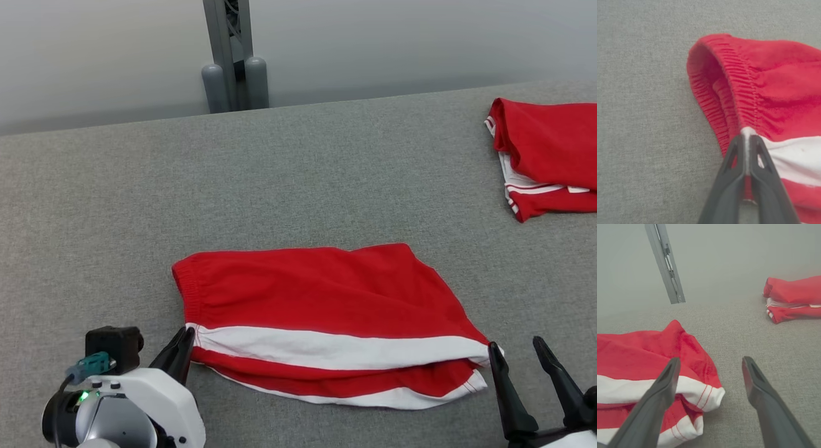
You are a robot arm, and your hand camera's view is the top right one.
- Estimate depth: the spot at (815, 161). In mm, please.
- 109 mm
- the camera and the spot at (785, 57) more than 60 mm apart?
- Yep
- What is the direct line distance between the spot at (785, 57) and the spot at (682, 200), in mm?
- 115 mm
- Guess how far the spot at (682, 200) is from the lens. In mm, please.
- 133 mm
- From where this photo was taken, how far away is the spot at (663, 222), in mm?
- 127 mm
- Give the depth of the spot at (764, 44) relative to the camera. In mm, please.
- 138 mm
- What depth would a depth sensor at the camera report for the spot at (758, 76), in mm?
- 127 mm
